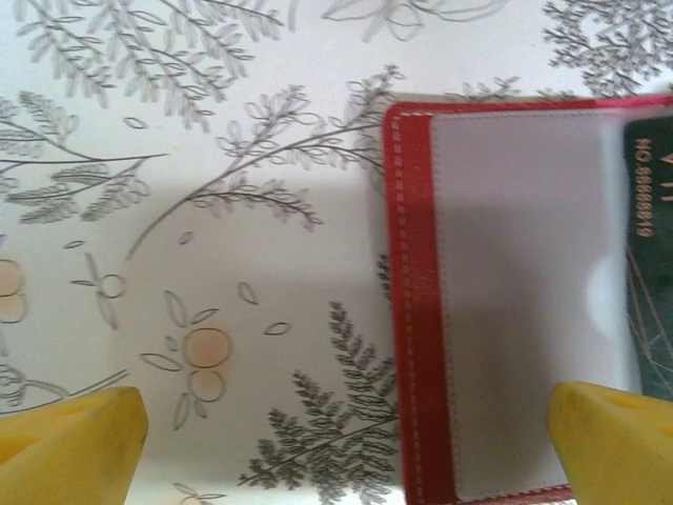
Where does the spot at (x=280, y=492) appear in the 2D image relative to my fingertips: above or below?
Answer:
The spot at (x=280, y=492) appears below the fingertips in the 2D image.
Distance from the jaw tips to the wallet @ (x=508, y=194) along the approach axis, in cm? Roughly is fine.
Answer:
3 centimeters.
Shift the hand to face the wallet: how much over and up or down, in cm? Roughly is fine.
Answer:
Slide 4 centimeters to the right and 4 centimeters up.
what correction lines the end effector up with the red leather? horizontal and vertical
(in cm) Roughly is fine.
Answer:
You'd go 2 centimeters to the right and 1 centimeter up.
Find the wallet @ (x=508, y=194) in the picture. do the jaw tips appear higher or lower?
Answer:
In the picture, the jaw tips appear lower than the wallet @ (x=508, y=194).
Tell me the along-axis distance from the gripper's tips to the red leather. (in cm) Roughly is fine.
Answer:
It's 2 centimeters.
